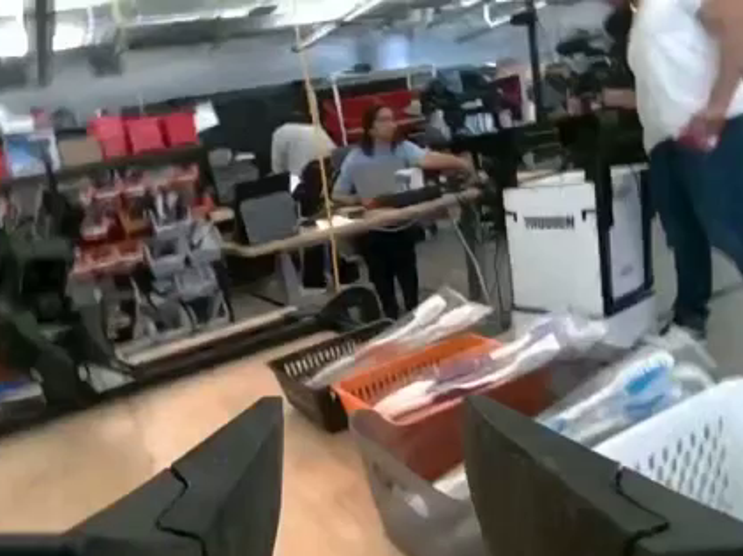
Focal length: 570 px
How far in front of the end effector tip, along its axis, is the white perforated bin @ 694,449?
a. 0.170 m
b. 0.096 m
a
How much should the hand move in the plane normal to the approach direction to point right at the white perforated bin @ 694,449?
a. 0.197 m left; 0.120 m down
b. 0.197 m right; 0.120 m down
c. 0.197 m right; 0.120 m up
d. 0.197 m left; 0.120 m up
b
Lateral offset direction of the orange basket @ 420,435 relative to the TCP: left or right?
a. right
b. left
a
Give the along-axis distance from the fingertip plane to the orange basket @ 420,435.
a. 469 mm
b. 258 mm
b
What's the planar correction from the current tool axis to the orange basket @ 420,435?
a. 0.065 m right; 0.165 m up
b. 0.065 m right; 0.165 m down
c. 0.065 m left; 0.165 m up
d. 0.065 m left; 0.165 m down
b
